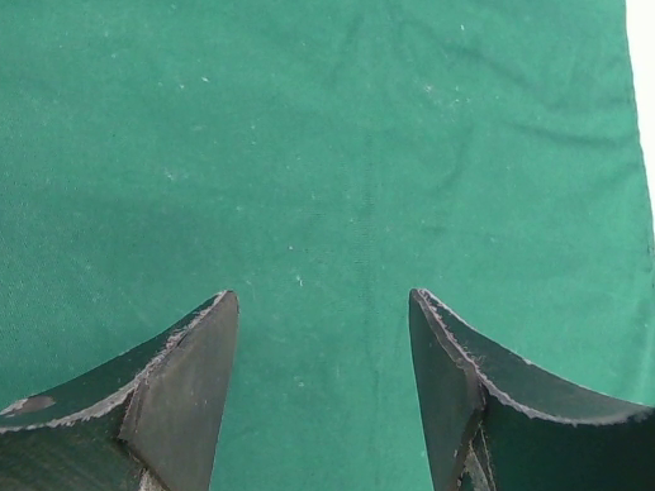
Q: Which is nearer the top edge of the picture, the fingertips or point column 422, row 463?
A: the fingertips
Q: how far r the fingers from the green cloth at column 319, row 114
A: around 0.149 m
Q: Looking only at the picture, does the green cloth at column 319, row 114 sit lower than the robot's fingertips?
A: no
